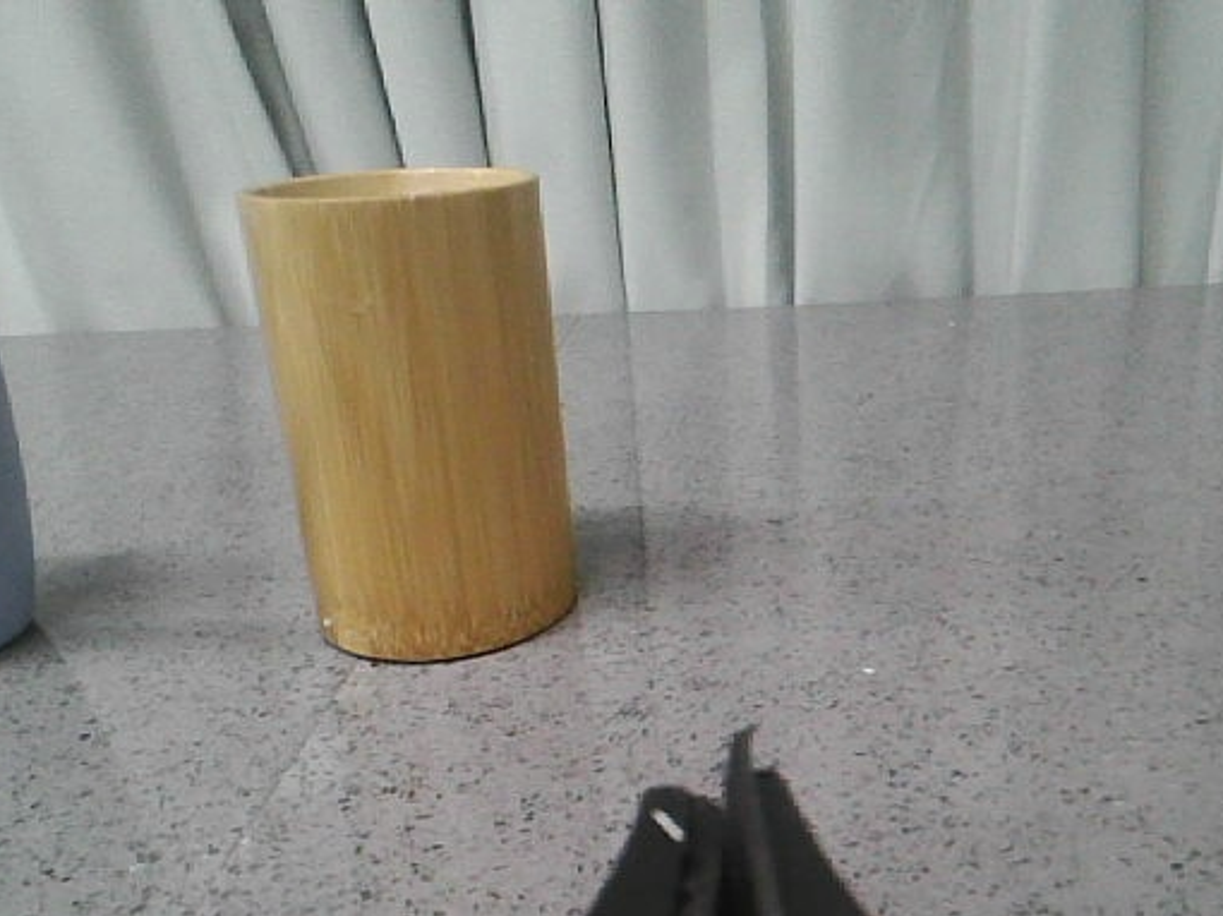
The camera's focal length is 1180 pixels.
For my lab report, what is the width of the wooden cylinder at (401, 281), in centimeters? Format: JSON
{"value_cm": 7.5}
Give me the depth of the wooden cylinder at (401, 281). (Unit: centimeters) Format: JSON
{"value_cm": 30.3}
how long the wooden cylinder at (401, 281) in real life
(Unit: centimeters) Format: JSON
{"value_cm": 15.0}
